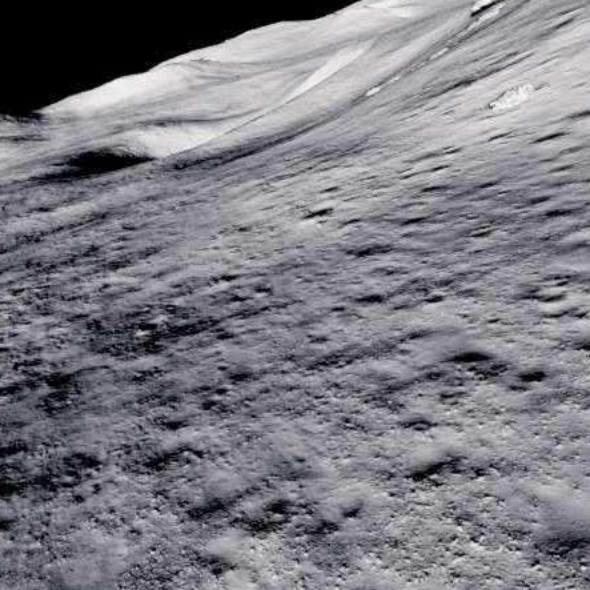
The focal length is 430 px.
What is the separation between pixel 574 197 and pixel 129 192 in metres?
53.2

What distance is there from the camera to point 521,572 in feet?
16.2

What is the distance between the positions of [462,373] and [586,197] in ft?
24.9

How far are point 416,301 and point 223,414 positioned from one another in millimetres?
5648

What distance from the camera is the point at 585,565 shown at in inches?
187

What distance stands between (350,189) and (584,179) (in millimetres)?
10519

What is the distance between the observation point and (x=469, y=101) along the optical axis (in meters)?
24.5

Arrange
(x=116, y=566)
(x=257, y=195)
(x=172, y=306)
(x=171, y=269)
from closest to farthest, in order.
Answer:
(x=116, y=566)
(x=172, y=306)
(x=171, y=269)
(x=257, y=195)

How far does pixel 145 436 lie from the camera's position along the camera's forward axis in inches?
405

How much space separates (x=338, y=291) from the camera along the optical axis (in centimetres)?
1311

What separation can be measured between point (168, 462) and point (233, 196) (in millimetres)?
23607

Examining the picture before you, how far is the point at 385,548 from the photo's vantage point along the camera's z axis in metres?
5.87

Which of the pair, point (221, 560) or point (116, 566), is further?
point (116, 566)

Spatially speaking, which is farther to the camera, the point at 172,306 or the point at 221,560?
the point at 172,306

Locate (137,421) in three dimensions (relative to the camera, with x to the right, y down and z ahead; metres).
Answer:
(-3.96, 3.25, 10.95)

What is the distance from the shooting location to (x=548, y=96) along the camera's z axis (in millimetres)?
19667

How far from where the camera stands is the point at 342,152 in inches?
1108

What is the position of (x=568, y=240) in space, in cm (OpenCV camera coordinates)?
(702, -138, 1057)

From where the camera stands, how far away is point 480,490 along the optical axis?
606 centimetres

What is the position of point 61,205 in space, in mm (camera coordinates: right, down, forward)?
(-31781, -11959, 62435)

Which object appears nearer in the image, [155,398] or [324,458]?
[324,458]

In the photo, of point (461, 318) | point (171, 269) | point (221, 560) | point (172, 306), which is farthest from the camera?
point (171, 269)

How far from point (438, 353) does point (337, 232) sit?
9.17 meters
